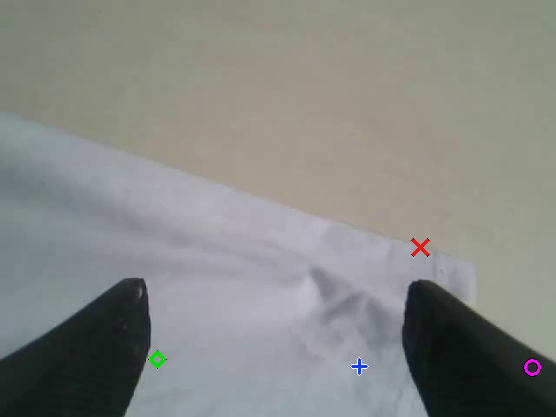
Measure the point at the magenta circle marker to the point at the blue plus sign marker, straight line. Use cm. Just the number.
15.0
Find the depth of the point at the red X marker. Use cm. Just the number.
23.6
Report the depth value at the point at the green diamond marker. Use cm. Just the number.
20.1
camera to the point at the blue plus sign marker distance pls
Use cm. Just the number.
21.4
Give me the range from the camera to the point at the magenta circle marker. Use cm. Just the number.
7.6
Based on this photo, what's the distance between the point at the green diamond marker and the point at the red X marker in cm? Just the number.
14.6
